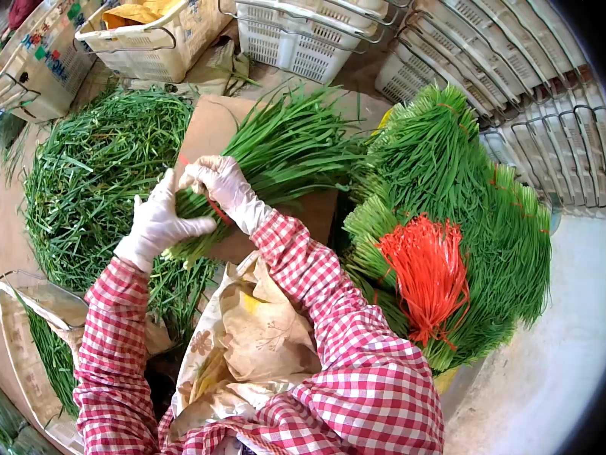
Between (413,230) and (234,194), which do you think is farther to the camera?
(413,230)

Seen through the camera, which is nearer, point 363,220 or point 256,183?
point 256,183

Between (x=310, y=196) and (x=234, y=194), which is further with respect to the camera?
(x=310, y=196)

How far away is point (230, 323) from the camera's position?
31.0 centimetres

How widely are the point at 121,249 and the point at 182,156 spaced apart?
280 millimetres

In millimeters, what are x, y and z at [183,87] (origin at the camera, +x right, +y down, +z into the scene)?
(-447, -552, 698)

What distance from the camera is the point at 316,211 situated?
597 mm

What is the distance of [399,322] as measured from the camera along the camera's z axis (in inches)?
22.46

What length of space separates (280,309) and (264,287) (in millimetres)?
65

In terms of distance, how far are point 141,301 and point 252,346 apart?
0.16 meters

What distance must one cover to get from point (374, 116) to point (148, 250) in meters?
0.94

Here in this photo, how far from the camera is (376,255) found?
54.6 centimetres

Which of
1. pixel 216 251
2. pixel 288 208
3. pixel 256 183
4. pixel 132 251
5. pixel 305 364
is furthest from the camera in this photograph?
pixel 288 208

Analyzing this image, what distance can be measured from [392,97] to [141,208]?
40.36 inches

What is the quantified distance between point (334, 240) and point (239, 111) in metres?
0.43

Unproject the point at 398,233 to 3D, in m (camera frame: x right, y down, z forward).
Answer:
(0.236, 0.014, 0.541)

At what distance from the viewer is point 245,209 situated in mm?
303

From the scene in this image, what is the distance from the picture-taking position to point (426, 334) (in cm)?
56.5

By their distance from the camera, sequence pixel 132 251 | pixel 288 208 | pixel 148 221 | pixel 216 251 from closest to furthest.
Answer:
pixel 132 251, pixel 148 221, pixel 216 251, pixel 288 208

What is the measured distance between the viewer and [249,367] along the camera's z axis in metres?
0.26

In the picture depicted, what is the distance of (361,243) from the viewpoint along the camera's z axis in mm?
545

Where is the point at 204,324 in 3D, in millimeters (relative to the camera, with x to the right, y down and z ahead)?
(-214, 217, 449)

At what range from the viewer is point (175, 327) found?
638 millimetres
